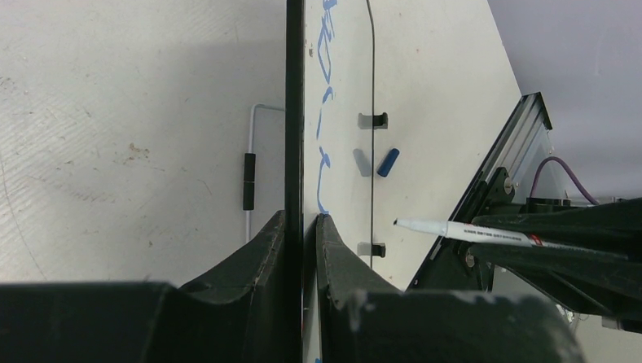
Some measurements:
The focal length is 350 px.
distance camera to point x=619, y=261: 16.9 cm
point x=293, y=45 observed depth: 11.6 cm
distance from camera to point x=546, y=41: 62.0 cm
additional distance point x=182, y=242 beyond point x=301, y=318: 18.1 cm
point x=61, y=125 observed depth: 24.3 cm
